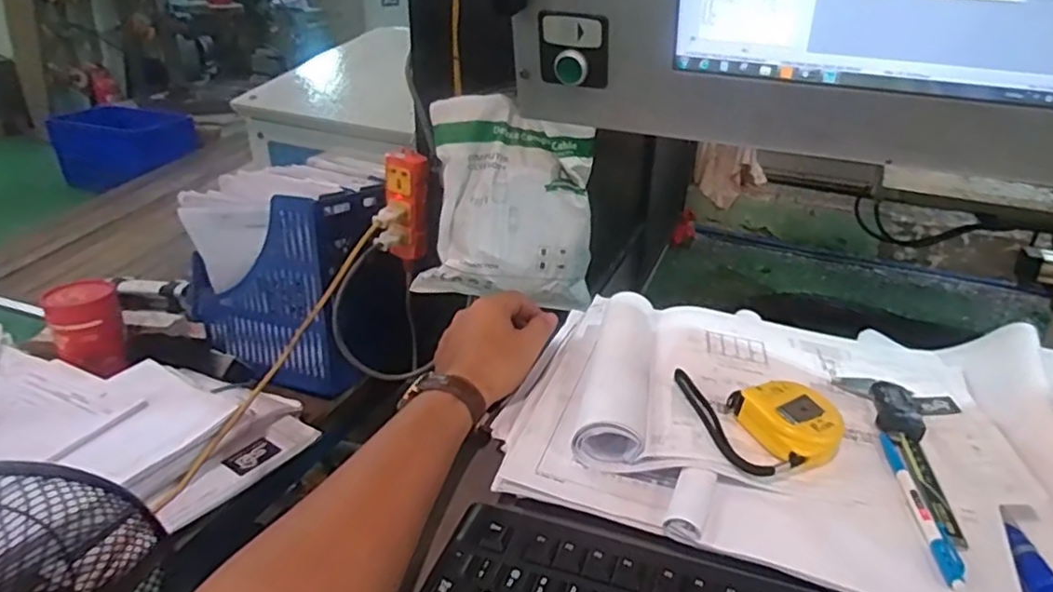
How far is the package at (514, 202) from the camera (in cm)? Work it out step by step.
Edge pixels: (502, 94), (503, 291)
True span: about 24.6 cm
Span in the image = sqrt((503 - 502)^2 + (291 - 94)^2) = 197 px
Focal length: about 640 px
Distance from the camera = focal length * true span / span in the image = 640 * 24.6 / 197 = 79.9 cm
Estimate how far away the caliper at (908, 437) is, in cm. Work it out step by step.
Edge pixels: (840, 377), (966, 549)
True span: about 16.2 cm
Span in the image = sqrt((966 - 840)^2 + (549 - 377)^2) = 213 px
Distance from the camera = focal length * true span / span in the image = 640 * 16.2 / 213 = 48.7 cm
